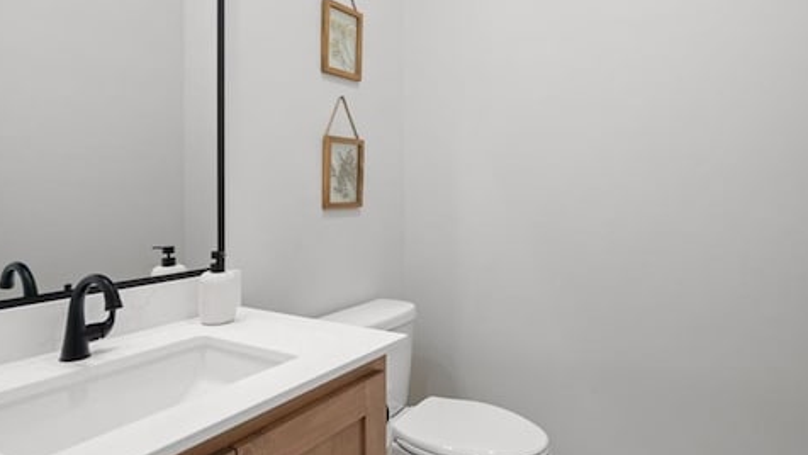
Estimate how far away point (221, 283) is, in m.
1.24
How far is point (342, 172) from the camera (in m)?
1.86
